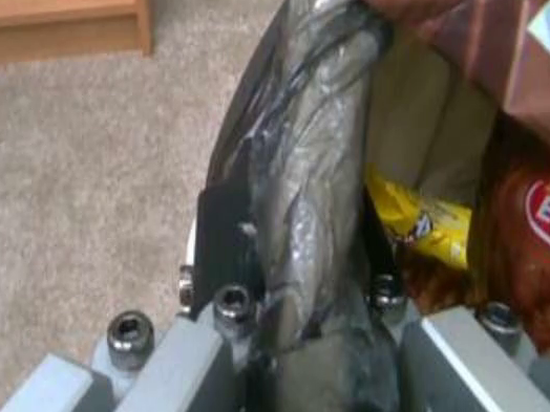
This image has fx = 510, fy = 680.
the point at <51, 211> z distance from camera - 0.569 m
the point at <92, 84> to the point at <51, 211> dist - 0.167 m
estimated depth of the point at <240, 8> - 0.777 m
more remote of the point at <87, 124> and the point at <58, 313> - the point at <87, 124>
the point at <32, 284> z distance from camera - 0.521 m
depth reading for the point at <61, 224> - 0.562 m
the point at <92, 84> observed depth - 0.676 m
